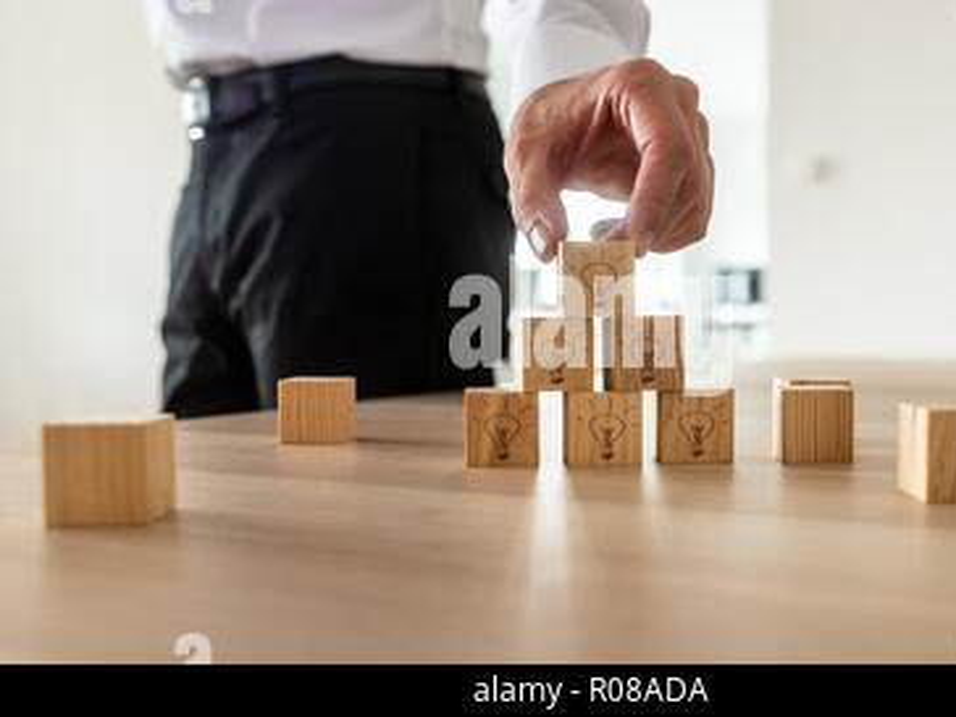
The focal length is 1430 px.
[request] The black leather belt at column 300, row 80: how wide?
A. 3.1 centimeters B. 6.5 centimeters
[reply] A. 3.1 centimeters
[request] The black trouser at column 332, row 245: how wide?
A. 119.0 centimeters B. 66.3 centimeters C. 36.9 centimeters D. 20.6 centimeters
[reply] C. 36.9 centimeters
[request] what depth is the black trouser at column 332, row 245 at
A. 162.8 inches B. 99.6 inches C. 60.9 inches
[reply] C. 60.9 inches
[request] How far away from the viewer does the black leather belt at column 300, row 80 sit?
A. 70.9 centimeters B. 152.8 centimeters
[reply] B. 152.8 centimeters
